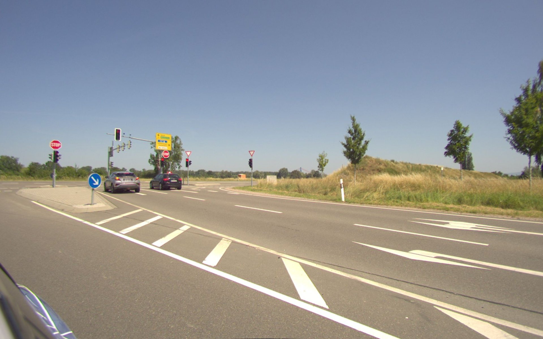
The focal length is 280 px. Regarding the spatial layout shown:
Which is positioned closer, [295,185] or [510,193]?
[510,193]

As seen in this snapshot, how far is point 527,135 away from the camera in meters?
13.7

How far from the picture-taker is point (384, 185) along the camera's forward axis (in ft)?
54.4

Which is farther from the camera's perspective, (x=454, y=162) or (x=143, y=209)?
(x=454, y=162)

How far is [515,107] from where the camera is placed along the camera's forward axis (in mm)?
14579

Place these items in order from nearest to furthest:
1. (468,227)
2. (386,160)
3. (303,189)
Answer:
(468,227), (303,189), (386,160)

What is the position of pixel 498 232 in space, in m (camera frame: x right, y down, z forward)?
(5.43, 1.45, 6.64)

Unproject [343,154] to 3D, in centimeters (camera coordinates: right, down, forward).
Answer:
(583, -101, 2151)

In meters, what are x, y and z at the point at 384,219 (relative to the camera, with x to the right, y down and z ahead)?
(3.52, 1.50, 8.50)

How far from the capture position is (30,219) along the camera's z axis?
9486 mm

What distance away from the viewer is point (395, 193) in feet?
50.7

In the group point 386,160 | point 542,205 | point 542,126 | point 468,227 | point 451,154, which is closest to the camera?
point 468,227

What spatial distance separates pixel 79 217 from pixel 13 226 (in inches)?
70.7

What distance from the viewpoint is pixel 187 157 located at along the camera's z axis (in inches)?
1469

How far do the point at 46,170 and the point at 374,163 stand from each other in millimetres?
55093

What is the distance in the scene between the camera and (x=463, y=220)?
827 centimetres

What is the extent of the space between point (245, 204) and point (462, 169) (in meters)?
20.9

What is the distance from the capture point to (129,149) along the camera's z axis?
147 ft

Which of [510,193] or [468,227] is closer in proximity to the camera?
[468,227]

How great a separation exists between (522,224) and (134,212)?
12.3 meters

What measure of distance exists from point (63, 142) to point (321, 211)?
28661mm

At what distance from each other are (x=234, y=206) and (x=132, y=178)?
1122cm

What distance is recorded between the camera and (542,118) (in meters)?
13.9
